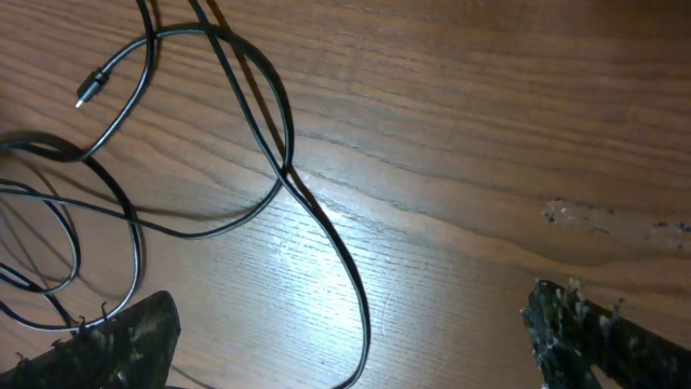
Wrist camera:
Operator: Am I supposed to move up or down in my camera frame to point at the small plug?
(A) up (B) down
Robot: (A)
Operator: Ignoring left-right and up-down, how far ahead of the fingers along the tool axis is the small plug?
(A) 17.7 centimeters (B) 11.8 centimeters
Robot: (A)
Operator: is the small plug left of the jaws
(A) Yes (B) No
Robot: (A)
